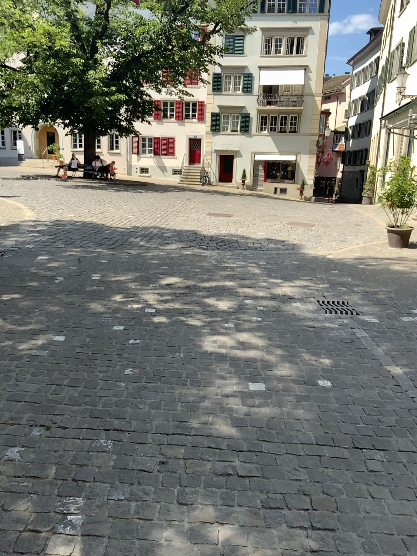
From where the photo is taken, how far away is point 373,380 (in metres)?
3.28

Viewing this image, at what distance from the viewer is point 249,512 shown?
6.30 feet

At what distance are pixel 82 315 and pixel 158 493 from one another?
2491mm

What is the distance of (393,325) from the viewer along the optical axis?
4.47 meters

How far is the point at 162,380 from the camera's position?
3078mm

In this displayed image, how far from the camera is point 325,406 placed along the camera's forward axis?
286 cm

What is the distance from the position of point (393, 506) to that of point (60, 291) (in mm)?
3810

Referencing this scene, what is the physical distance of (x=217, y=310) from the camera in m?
4.69

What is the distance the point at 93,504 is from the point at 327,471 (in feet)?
3.58

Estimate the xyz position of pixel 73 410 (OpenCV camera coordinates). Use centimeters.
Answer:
(-76, 76, 262)

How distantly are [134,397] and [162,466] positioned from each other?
0.70 metres

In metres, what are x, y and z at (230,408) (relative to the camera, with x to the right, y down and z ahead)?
(0.12, 0.79, 2.76)

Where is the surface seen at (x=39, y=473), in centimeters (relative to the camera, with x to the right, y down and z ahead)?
(-76, 88, 208)

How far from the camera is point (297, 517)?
6.27 ft

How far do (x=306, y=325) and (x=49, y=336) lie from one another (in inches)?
90.4

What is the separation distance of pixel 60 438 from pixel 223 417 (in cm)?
89

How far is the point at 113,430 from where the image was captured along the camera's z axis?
245 centimetres

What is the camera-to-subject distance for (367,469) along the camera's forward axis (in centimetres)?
226
